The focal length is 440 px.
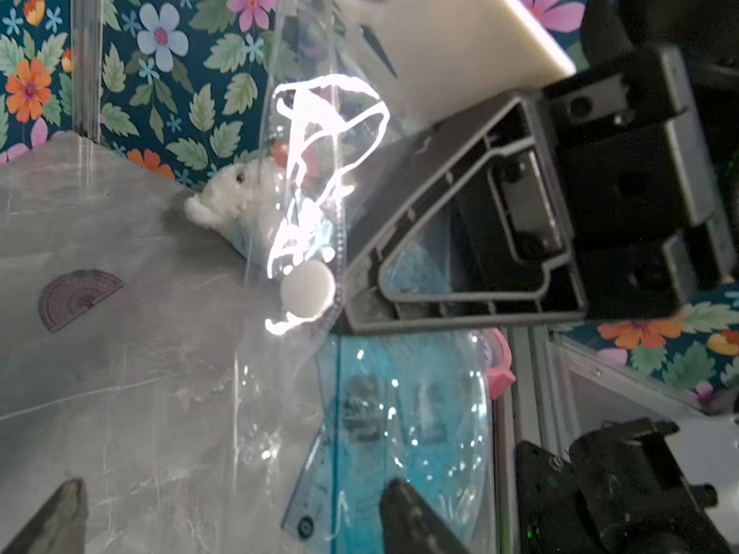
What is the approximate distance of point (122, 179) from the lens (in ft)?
1.947

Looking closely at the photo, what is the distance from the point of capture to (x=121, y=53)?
59.7 centimetres

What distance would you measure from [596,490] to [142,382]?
1.289 ft

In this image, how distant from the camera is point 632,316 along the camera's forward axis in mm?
142

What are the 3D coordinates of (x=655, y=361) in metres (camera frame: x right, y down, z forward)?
(0.386, 0.108, 0.780)

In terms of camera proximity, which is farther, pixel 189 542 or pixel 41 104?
pixel 41 104

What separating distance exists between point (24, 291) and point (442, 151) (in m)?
0.478

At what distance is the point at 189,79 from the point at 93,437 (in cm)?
48.9

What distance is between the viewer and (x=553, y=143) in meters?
0.146

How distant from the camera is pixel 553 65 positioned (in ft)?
0.471

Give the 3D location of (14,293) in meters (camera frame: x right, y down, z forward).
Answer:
(-0.378, 0.019, 0.397)

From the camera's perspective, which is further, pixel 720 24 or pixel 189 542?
pixel 189 542

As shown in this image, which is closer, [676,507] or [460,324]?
[460,324]

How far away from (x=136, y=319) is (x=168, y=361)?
2.45 inches

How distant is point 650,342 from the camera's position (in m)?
0.765

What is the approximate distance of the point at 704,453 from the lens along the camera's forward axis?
38.8 cm

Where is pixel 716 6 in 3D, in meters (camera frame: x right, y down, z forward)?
(0.105, -0.081, 0.173)

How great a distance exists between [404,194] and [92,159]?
2.170 feet

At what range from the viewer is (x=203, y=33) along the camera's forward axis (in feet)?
1.870

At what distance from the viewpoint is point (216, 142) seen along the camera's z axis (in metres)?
0.660

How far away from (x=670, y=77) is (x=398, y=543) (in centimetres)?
12.5

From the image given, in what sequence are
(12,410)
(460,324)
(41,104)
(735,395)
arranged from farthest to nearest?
(735,395) > (41,104) > (12,410) > (460,324)

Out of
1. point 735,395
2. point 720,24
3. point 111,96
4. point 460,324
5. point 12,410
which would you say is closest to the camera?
point 460,324
